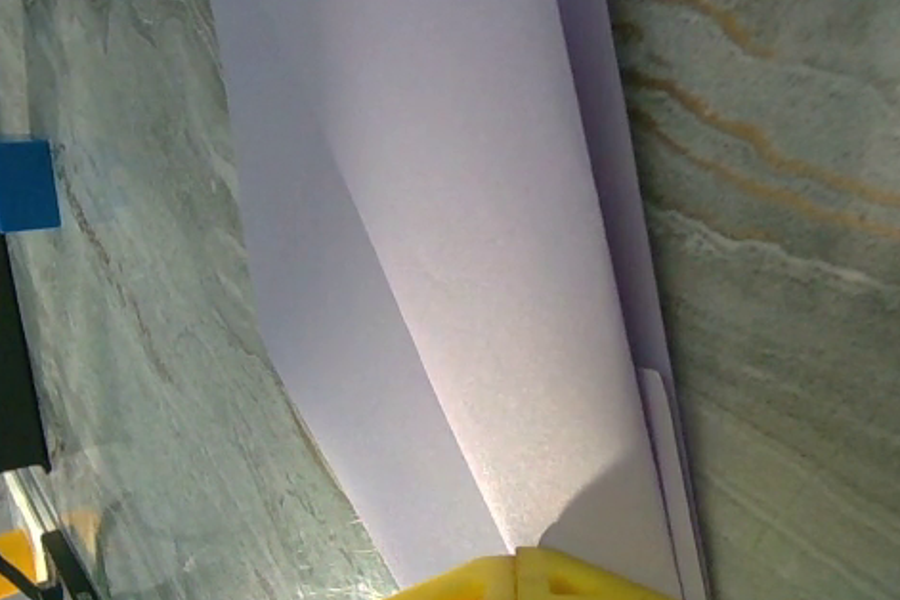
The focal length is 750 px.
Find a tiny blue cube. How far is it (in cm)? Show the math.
Location: (12, 197)
Opposite edges: (2, 140), (15, 229)
Apparent size = sqrt((15 - 2)**2 + (229 - 140)**2) = 90 px
True size ~ 3.1 cm
Distance = focal length * true size / apparent size = 750 * 3.1 / 90 = 25.8 cm
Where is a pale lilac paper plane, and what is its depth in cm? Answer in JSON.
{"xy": [453, 278], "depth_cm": 9.2}
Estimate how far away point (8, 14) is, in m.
0.279
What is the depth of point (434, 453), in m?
0.106
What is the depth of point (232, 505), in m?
0.186
